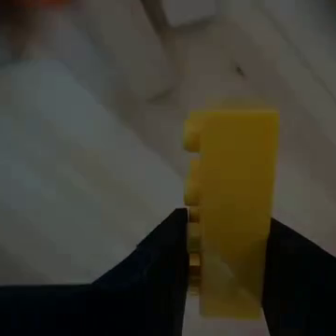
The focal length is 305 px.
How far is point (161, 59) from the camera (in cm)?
14.9
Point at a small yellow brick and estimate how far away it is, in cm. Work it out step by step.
Pixel: (229, 197)
Edges: (189, 213), (271, 213)
Size in pixels = 271 − 189 = 82 px
True size ≈ 2.4 cm
Depth = focal length × true size / size in pixels = 305 × 2.4 / 82 = 8.9 cm
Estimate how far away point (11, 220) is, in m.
0.188
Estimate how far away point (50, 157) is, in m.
0.177
